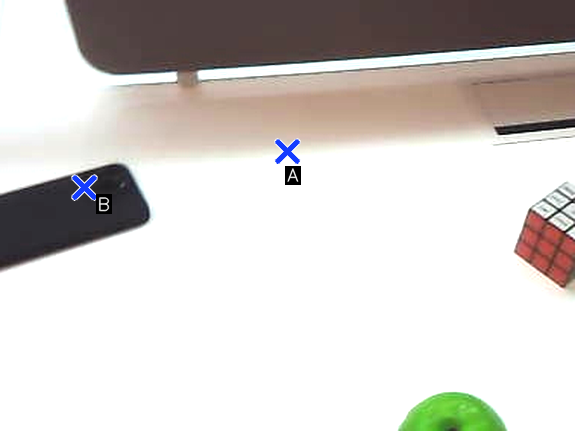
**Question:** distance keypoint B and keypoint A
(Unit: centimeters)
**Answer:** 19.5

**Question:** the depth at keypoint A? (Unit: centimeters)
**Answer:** 71.4

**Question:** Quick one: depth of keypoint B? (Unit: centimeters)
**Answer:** 66.0

